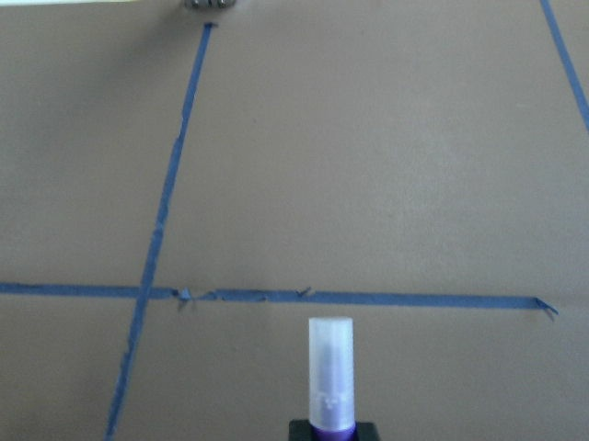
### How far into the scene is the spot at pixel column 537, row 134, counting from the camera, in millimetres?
405 mm

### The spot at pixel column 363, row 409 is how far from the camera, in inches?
11 in

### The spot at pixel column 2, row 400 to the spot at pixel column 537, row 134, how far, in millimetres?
503 mm

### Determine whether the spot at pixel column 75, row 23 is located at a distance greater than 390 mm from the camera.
yes

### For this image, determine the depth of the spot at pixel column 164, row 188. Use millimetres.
399 mm

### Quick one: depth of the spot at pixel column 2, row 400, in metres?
0.31 m

